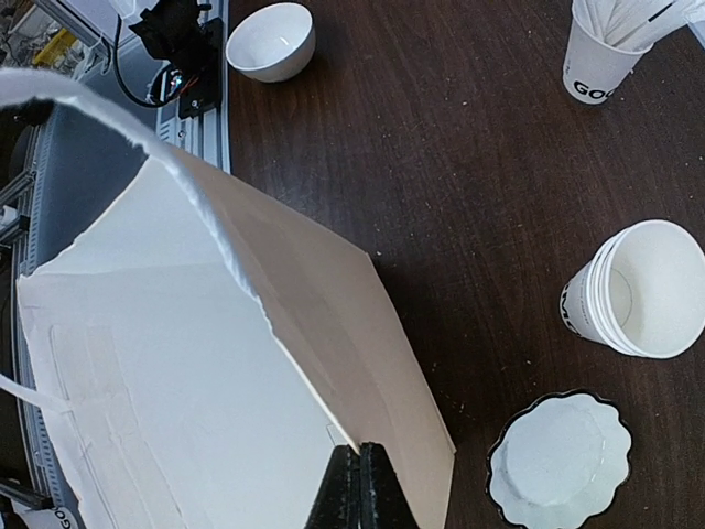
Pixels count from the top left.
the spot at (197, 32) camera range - 0.425 meters
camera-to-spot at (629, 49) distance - 0.239 meters
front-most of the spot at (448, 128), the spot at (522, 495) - The spot at (522, 495)
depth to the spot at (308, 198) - 0.402 meters
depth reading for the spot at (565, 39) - 0.368 meters
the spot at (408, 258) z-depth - 0.365 meters
